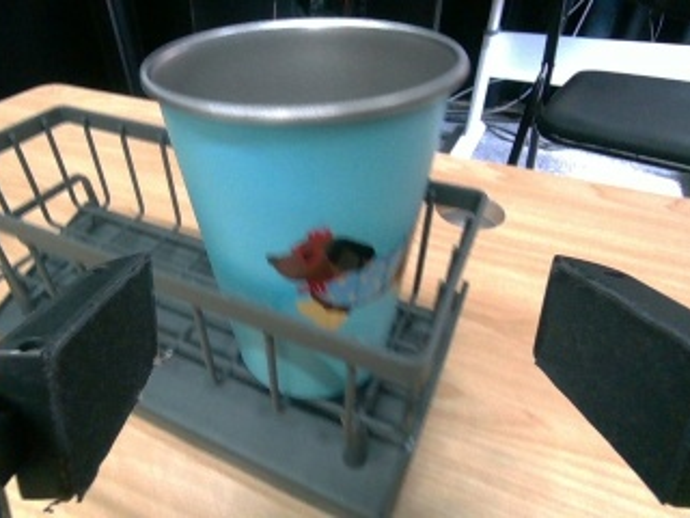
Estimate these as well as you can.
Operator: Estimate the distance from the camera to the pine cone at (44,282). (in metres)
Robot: not found
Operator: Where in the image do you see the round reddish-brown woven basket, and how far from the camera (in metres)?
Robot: no round reddish-brown woven basket visible
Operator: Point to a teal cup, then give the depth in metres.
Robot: (311,216), 0.115 metres
